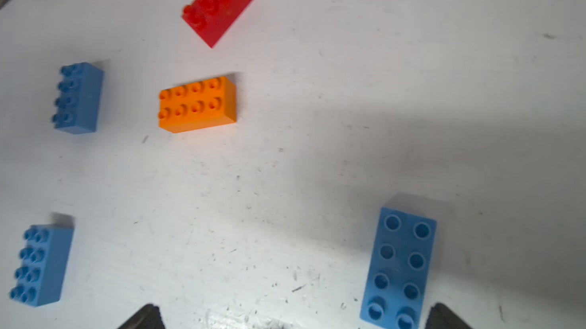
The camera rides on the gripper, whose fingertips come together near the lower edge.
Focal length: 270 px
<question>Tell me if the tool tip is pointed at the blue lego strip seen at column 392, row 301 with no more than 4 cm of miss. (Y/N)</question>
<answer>N.</answer>
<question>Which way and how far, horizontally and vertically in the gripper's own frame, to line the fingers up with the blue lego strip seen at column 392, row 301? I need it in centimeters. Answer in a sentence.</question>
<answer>The alignment correction needed for the blue lego strip seen at column 392, row 301 in the end effector's frame is 5.6 cm to the right and 4.7 cm down.</answer>
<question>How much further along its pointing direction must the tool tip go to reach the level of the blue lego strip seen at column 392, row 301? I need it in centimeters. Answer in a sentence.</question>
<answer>Along the gripper's pointing direction, the blue lego strip seen at column 392, row 301 lies ahead of the fingertips by 4.3 cm.</answer>
